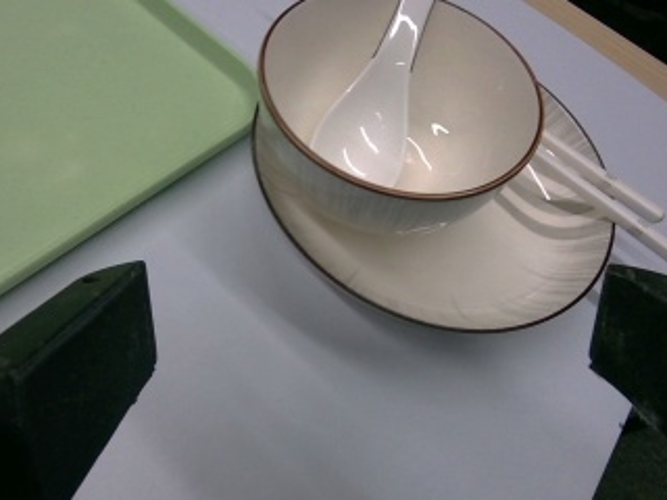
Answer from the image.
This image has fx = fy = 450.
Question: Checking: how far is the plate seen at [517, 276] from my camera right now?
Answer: 21.8 centimetres

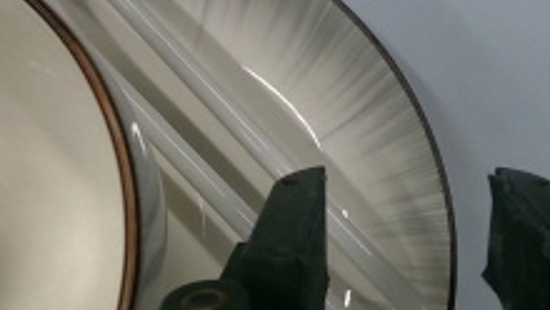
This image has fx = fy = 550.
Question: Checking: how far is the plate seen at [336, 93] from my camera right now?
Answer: 15.2 centimetres

